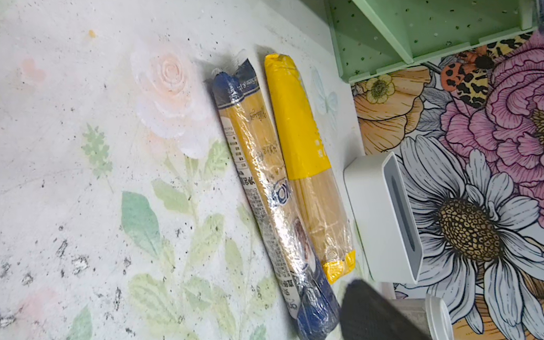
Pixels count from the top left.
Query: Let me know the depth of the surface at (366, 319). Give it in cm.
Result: 10.3 centimetres
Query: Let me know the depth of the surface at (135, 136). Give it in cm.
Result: 25.7 centimetres
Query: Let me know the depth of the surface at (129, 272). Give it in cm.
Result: 24.1 centimetres
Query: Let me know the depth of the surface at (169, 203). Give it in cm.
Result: 28.2 centimetres
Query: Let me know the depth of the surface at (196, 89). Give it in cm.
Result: 33.3 centimetres
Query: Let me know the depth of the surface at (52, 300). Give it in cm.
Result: 19.0 centimetres
